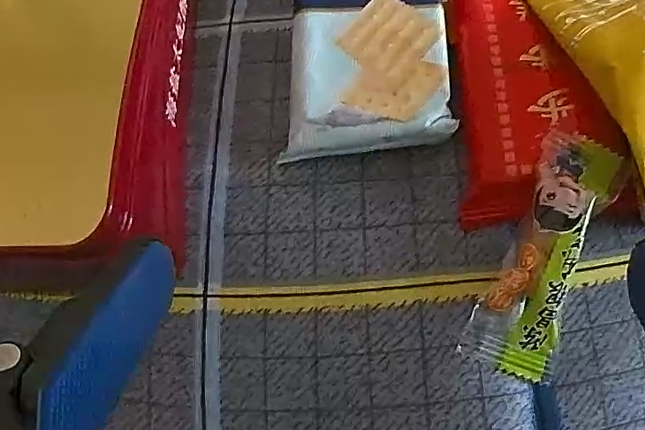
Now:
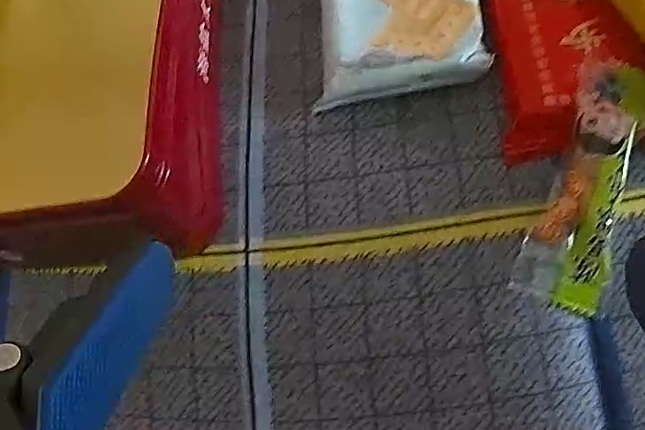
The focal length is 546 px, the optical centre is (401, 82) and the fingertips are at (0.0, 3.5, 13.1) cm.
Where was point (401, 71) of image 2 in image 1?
[366, 131]
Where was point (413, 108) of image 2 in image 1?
[375, 167]
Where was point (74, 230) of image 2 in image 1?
[40, 267]
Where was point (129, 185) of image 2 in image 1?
[92, 235]
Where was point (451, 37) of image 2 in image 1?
[418, 100]
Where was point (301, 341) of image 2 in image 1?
[253, 387]
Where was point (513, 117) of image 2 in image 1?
[474, 184]
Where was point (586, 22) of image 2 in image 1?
[555, 91]
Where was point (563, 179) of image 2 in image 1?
[517, 250]
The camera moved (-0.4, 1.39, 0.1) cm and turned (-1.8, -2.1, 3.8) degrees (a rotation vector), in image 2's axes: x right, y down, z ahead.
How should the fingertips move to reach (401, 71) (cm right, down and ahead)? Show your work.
Match in image 1: (366, 131)
Lens distortion: small
Without the rotation = (366, 131) rotated by (1.8, 2.1, -3.8) degrees = (389, 115)
Parallax in y = 115 − 71 = 44 px
Pixels from centre = 115 − 82 = 33 px
Depth = (focal length × move down − pixels from centre × move ahead) ÷ parallax = (546 × 1.39 − 33 × 0.1) ÷ 44 = (758.94 − 3.3) ÷ 44 = 755.64 ÷ 44 = 17.2 cm
Right of the camera = (x − centre x) × depth ÷ focal length = (401 − 401) × 17.2 ÷ 546 = 0.0 cm
Down from the camera = (y − centre y) × depth ÷ focal length = (71 − 82) × 17.2 ÷ 546 = -0.3 cm
From the fingertips = (right, down, depth) − fingertips = (0.0, -0.3, 17.2) − (0.0, 3.5, 13.1) = (0.0, -3.8, 4.1) cm
Would the fingertips close on that exact spot? no
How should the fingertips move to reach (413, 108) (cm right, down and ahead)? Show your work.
Match in image 1: (375, 167)
Lens distortion: small
Without the rotation = (375, 167) rotated by (1.8, 2.1, -3.8) degrees = (400, 150)
Parallax in y = 150 − 108 = 42 px
Pixels from centre = 150 − 82 = 68 px
Depth = (focal length × move down − pixels from centre × move ahead) ÷ parallax = (546 × 1.39 − 68 × 0.1) ÷ 42 = (758.94 − 6.8) ÷ 42 = 752.14 ÷ 42 = 17.9 cm
Right of the camera = (x − centre x) × depth ÷ focal length = (413 − 401) × 17.9 ÷ 546 = 0.4 cm
Down from the camera = (y − centre y) × depth ÷ focal length = (108 − 82) × 17.9 ÷ 546 = 0.9 cm
From the fingertips = (right, down, depth) − fingertips = (0.4, 0.9, 17.9) − (0.0, 3.5, 13.1) = (0.4, -2.6, 4.8) cm
Would the fingertips close on that exact spot? no
